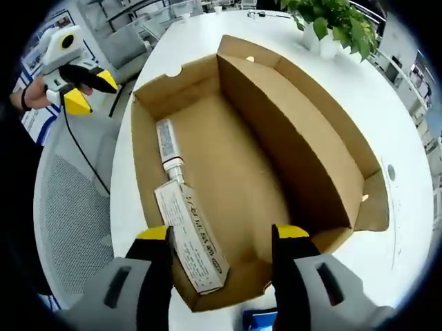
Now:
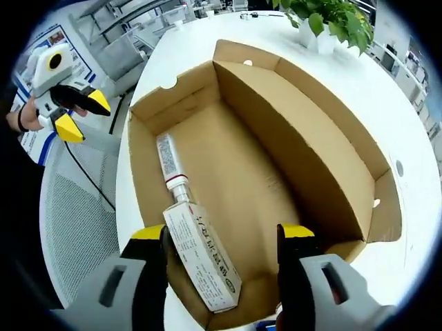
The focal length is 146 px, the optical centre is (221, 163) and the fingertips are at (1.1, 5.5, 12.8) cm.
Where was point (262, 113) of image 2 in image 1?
[260, 106]
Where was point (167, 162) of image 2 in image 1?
[166, 145]
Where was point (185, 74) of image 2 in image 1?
[189, 64]
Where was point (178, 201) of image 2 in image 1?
[171, 180]
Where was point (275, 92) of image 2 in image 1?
[274, 88]
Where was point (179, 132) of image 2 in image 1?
[179, 119]
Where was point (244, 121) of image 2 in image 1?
[242, 112]
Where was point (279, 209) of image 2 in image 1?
[269, 196]
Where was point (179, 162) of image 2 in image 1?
[177, 145]
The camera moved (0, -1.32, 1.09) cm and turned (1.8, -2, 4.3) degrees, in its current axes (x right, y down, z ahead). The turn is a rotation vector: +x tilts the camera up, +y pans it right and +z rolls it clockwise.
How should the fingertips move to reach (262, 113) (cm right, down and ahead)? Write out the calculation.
Match in image 1: (260, 106)
Lens distortion: small
Corrected for the turn = (260, 106) rotated by (-1.8, 2, -4.3) degrees = (261, 108)
Disparity in y = 108 - 113 = -5 px, too small to triangulate
Estimated depth: about 14.9 cm
Right of the camera: about 4.5 cm
Down from the camera: about -5.5 cm
From the fingertips = (right, down, depth) - fingertips = (4.5, -5.5, 14.9) - (1.1, 5.5, 12.8) = (3.4, -11.0, 2.1) cm
Would the fingertips close on that exact spot? no
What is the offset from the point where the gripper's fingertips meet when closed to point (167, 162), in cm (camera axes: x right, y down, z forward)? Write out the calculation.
Match in image 1: (166, 145)
Lens distortion: small
Corrected for the turn = (166, 145) rotated by (-1.8, 2, -4.3) degrees = (171, 154)
Disparity in y = 154 - 162 = -8 px, too small to triangulate
Estimated depth: about 19.4 cm
Right of the camera: about -7.6 cm
Down from the camera: about -0.1 cm
From the fingertips = (right, down, depth) - fingertips = (-7.6, -0.1, 19.4) - (1.1, 5.5, 12.8) = (-8.7, -5.6, 6.6) cm
Would the fingertips close on that exact spot? no
